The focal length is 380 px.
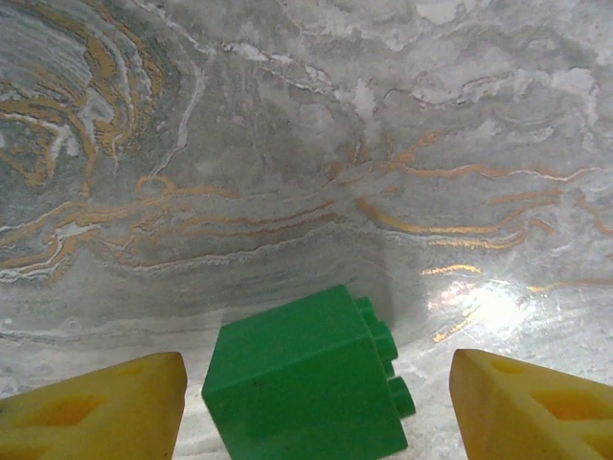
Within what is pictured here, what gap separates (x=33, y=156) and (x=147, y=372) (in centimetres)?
6.3

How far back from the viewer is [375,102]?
3.96 inches

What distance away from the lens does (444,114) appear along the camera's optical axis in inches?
4.05

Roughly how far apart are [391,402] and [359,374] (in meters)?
0.01

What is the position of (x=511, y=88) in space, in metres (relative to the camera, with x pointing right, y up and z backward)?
(0.056, 0.039, -0.103)

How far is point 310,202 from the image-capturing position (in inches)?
4.11

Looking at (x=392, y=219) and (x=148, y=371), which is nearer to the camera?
(x=148, y=371)

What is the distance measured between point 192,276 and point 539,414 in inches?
3.35

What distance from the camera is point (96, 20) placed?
90 millimetres

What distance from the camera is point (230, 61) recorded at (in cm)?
9.5

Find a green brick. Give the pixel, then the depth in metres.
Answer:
[306,382], 0.081 metres

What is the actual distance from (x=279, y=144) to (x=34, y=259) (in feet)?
0.24

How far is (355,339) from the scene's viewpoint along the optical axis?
0.08 meters

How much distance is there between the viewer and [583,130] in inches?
4.24

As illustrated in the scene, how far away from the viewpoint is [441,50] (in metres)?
0.10

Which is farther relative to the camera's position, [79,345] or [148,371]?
[79,345]

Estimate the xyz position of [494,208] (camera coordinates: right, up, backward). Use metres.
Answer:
(0.054, 0.006, -0.110)
